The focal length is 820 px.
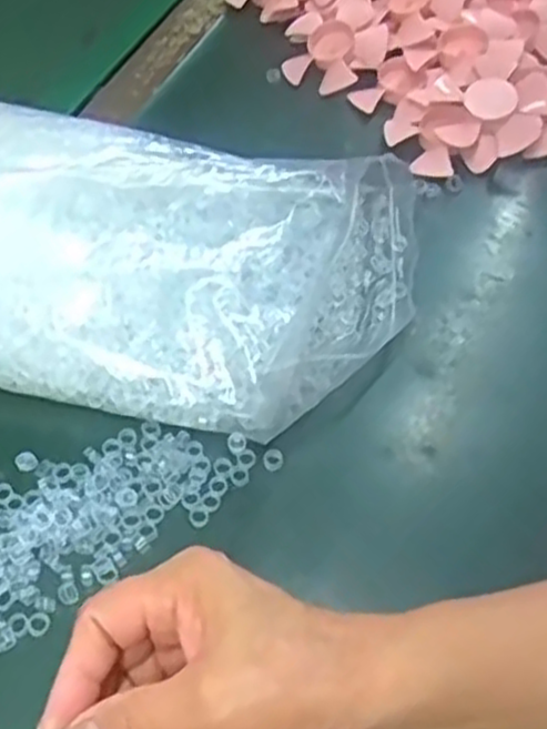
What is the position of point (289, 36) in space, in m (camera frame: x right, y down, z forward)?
(0.010, -0.234, 0.578)

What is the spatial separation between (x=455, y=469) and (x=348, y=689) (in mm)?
158

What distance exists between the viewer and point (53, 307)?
15.74 inches

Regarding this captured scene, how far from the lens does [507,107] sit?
0.501 metres

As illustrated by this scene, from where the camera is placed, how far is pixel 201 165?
46.0 cm

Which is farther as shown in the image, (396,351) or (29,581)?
(396,351)

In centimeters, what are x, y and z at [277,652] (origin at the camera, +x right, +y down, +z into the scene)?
(0.1, 9.0, 25.9)

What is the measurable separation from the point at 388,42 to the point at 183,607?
430 mm

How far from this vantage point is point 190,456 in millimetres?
395

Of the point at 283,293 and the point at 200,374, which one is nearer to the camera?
the point at 200,374

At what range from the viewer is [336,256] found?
459 mm

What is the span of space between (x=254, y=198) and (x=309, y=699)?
0.291 meters

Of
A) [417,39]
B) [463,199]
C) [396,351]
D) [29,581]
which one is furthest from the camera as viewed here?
[417,39]

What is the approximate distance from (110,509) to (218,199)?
18.7cm

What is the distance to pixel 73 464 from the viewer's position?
391 mm

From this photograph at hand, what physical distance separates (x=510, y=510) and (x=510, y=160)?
0.776ft

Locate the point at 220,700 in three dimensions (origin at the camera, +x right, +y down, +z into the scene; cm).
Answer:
(-1.6, 10.1, 24.8)

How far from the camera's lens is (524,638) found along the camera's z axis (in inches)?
10.93

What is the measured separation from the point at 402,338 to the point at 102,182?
0.185 metres

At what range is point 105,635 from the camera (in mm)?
283

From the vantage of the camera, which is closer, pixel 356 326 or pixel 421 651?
pixel 421 651

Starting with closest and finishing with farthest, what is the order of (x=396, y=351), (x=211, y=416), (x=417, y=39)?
(x=211, y=416) < (x=396, y=351) < (x=417, y=39)

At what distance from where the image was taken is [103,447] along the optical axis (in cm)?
39.7
